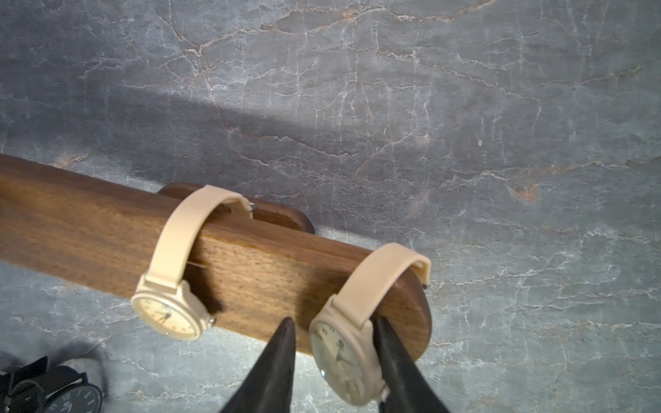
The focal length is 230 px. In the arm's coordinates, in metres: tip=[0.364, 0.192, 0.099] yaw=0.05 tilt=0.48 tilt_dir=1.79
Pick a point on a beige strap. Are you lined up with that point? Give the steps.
Beige strap: at (356, 290)
Where the gripper would land: (333, 333)
Gap right in the image ≈ 0.009 m
Gap up in the image ≈ 0.023 m
Image right, in the arm's axes = (cos(yaw), sin(yaw)) = (cos(0.05), sin(0.05)) = (0.999, 0.050)
Image up, in the arm's axes = (-sin(yaw), cos(yaw)) = (-0.050, 0.999)
Move = gap right × image right + gap up × image up = 0.009 × (0.999, 0.050) + 0.023 × (-0.050, 0.999) = (0.008, 0.023) m
Target = tip + move = (0.364, 0.192) + (0.008, 0.023) = (0.372, 0.215) m
Distance to move = √(0.008² + 0.023²) = 0.024 m
Lined up (within 0.02 m)? 0.024 ≥ 0.02, so no
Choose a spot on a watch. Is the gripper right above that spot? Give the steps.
Watch: at (341, 327)
Where the gripper would land: (333, 333)
Gap right in the image ≈ 0.004 m
Gap up in the image ≈ 0.013 m
Image right, in the arm's axes = (cos(yaw), sin(yaw)) = (cos(0.05), sin(0.05)) = (0.999, 0.050)
Image up, in the arm's axes = (-sin(yaw), cos(yaw)) = (-0.050, 0.999)
Move = gap right × image right + gap up × image up = 0.004 × (0.999, 0.050) + 0.013 × (-0.050, 0.999) = (0.003, 0.013) m
Target = tip + move = (0.364, 0.192) + (0.003, 0.013) = (0.367, 0.205) m
Distance to move = √(0.003² + 0.013²) = 0.013 m
Lined up (within 0.02 m)? 0.013 < 0.02, so yes
